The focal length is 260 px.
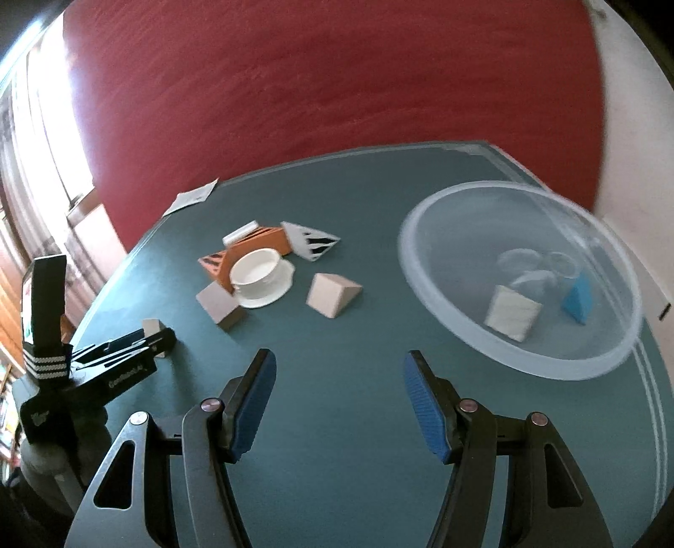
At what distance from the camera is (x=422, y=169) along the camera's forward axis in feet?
1.214

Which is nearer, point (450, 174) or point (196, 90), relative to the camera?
point (450, 174)

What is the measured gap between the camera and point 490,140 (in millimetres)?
477

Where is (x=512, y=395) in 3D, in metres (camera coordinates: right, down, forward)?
(0.110, 0.068, 0.122)

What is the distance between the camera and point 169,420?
0.218 feet

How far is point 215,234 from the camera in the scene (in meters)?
0.367

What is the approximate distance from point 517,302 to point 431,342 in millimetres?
64

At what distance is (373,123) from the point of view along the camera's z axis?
19.70 inches

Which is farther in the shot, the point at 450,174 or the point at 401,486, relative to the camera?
the point at 450,174

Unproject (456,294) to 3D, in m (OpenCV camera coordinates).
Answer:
(0.093, 0.008, 0.185)

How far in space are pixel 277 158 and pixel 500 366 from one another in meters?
0.614

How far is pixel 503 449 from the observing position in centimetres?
5.7

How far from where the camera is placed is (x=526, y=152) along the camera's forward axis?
472 mm

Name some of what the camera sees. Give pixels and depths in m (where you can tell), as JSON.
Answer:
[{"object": "pale wedge", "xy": [512, 316], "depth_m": 0.137}, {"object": "clear plastic bowl", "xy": [426, 270]}, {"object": "blue wedge", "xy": [577, 302]}]

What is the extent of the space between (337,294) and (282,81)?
0.538 meters

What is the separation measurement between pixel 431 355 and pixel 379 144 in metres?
0.526

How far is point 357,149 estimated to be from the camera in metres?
0.512

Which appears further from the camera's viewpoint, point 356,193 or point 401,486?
point 356,193
